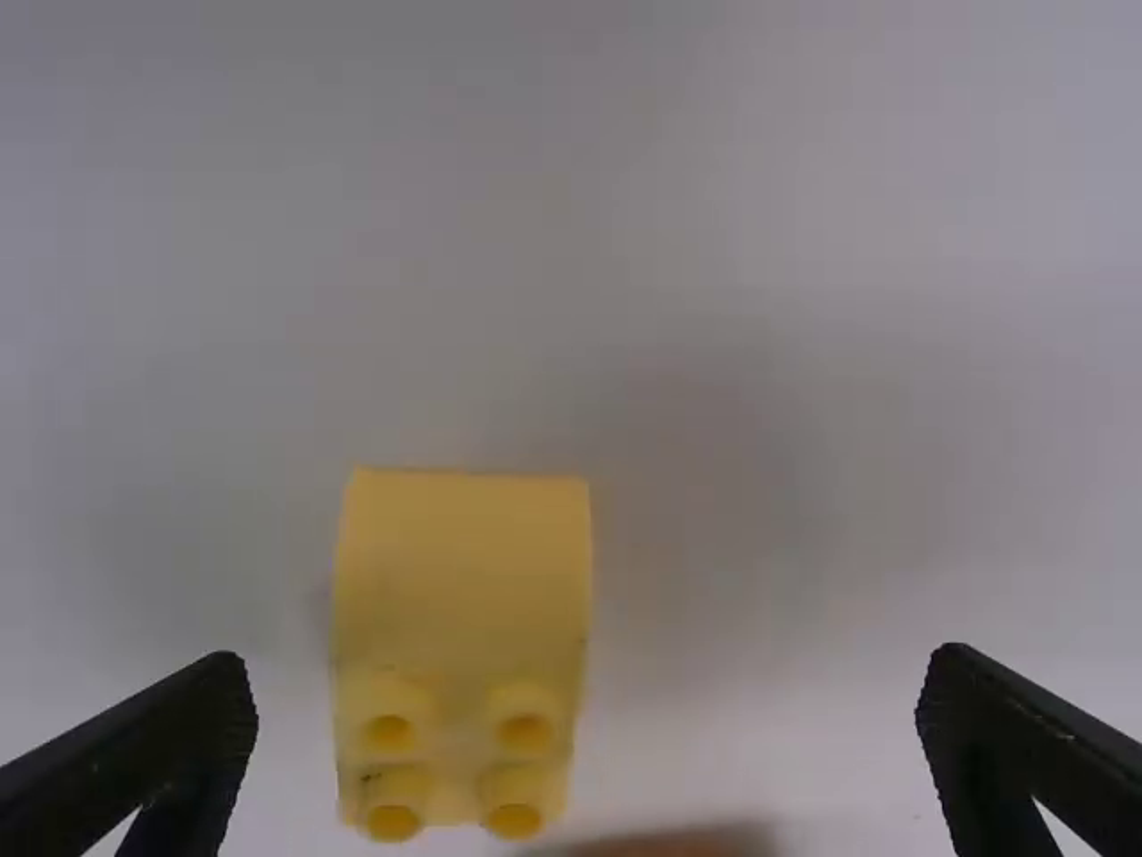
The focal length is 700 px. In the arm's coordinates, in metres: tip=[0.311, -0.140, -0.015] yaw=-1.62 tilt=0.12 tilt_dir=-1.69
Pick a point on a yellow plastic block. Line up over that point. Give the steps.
Yellow plastic block: at (461, 572)
Where the gripper would land: (590, 688)
Gap right in the picture ~ -0.015 m
Gap up in the picture ~ 0.021 m
Picture right, in the arm's axes = (cos(yaw), sin(yaw)) = (cos(-1.62), sin(-1.62)) = (-0.049, -0.999)
Picture up, in the arm's axes = (-sin(yaw), cos(yaw)) = (0.999, -0.049)
Move = gap right * picture right + gap up * picture up = -0.015 * (-0.049, -0.999) + 0.021 * (0.999, -0.049) = (0.022, 0.014) m
Goal = tip + move = (0.311, -0.140) + (0.022, 0.014) = (0.333, -0.126) m
Distance to move = sqrt(0.022**2 + 0.014**2) = 0.026 m
Lined up to begin with (within 0.02 m)? 0.026 >= 0.02, so no
